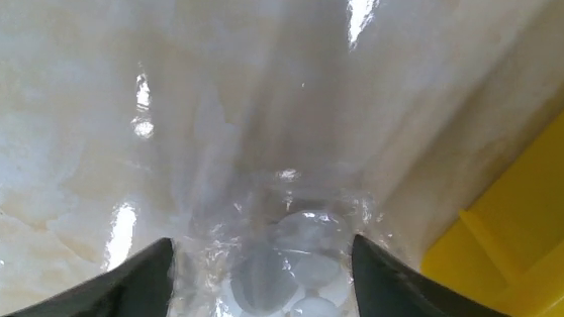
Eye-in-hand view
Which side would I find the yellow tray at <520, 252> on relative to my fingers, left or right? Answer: right
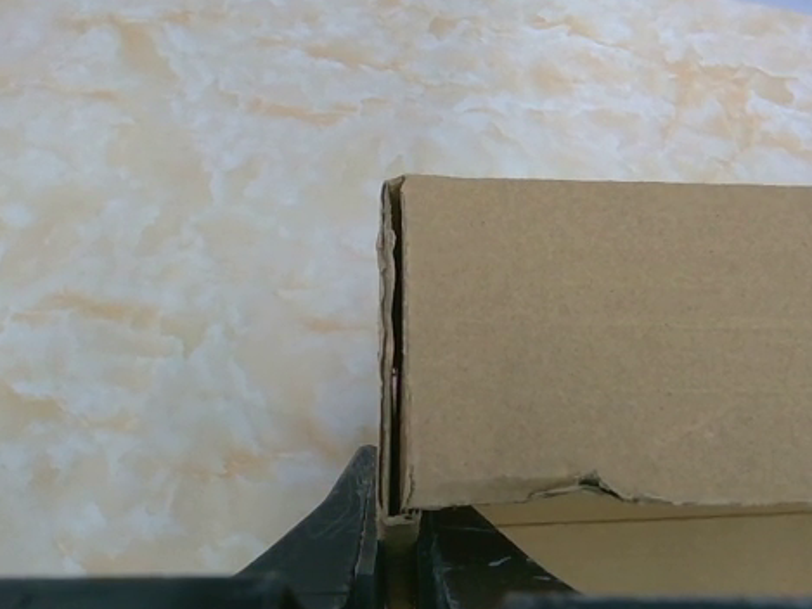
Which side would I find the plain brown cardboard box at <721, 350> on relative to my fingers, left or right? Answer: right
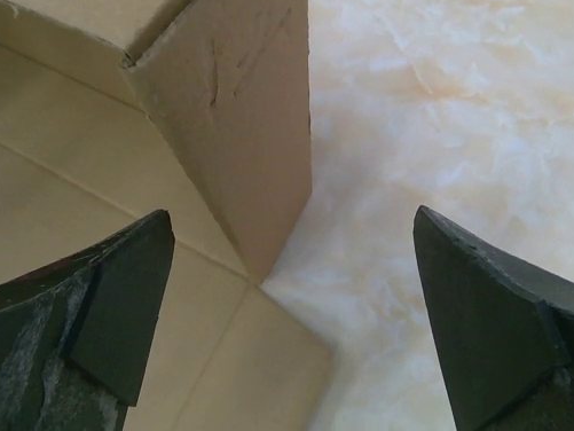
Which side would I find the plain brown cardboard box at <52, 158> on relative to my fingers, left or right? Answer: left
